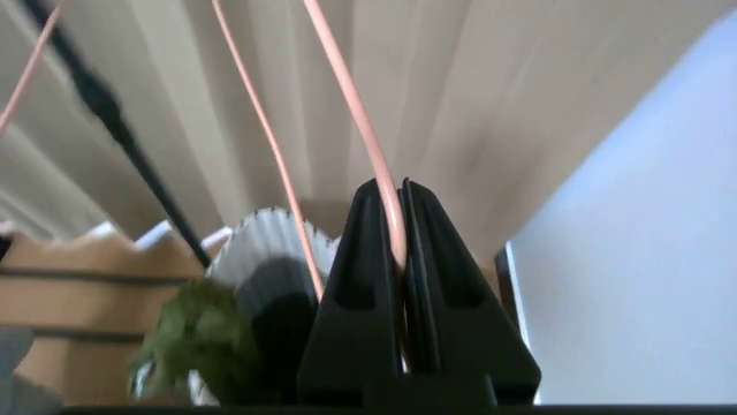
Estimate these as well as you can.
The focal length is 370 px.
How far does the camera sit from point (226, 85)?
63.2 centimetres
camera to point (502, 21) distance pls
55.2 centimetres
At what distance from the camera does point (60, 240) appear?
109.4 centimetres
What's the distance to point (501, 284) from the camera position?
118.5 centimetres
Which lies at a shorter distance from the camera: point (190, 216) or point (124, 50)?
point (124, 50)
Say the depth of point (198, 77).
62.6 centimetres
